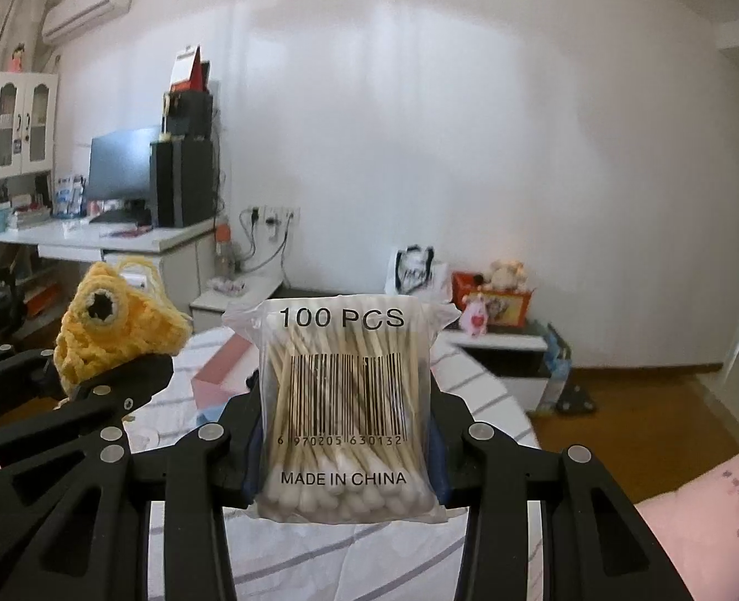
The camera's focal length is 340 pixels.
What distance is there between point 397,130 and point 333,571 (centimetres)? 156.7 cm.
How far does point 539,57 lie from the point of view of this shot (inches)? 46.8 in.
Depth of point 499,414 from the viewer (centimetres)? 44.2 cm.
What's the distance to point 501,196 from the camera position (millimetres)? 1486 mm.
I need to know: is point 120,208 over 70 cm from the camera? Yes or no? Yes.
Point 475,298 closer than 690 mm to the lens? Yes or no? No.
